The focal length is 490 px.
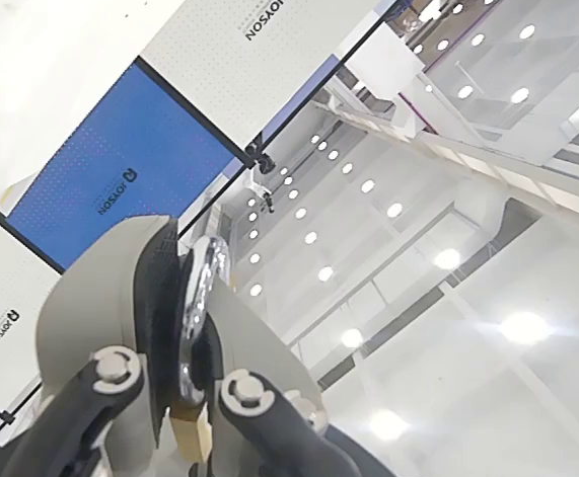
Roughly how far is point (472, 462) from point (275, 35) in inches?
316.94

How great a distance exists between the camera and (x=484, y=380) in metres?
9.174

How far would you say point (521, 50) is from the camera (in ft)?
39.309

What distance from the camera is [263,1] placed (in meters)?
3.026

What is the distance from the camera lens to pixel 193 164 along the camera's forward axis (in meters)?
3.293

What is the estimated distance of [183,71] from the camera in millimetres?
3113

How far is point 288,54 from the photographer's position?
10.253 ft

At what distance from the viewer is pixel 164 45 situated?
10.082 feet

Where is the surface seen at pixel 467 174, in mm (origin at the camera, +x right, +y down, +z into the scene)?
(3740, -1339, 11290)

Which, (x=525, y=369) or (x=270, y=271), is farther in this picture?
(x=270, y=271)

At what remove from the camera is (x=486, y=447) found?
8.542 metres

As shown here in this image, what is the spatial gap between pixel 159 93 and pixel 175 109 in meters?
0.148

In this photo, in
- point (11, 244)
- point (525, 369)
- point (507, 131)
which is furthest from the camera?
point (507, 131)

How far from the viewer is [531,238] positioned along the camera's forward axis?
10.130 m

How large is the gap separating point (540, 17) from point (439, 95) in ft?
10.403

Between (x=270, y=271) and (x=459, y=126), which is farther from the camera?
(x=270, y=271)

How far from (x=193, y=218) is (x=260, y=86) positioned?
98.4cm

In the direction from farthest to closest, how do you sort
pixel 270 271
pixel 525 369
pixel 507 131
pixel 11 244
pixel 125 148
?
pixel 270 271 → pixel 507 131 → pixel 525 369 → pixel 11 244 → pixel 125 148

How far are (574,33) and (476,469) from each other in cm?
874.6

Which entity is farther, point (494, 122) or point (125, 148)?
point (494, 122)

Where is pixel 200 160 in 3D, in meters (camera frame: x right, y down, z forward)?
(-0.601, -0.532, 3.290)

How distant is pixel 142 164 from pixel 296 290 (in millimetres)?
8627

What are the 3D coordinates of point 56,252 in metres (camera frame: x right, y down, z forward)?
(-1.751, 0.096, 3.433)
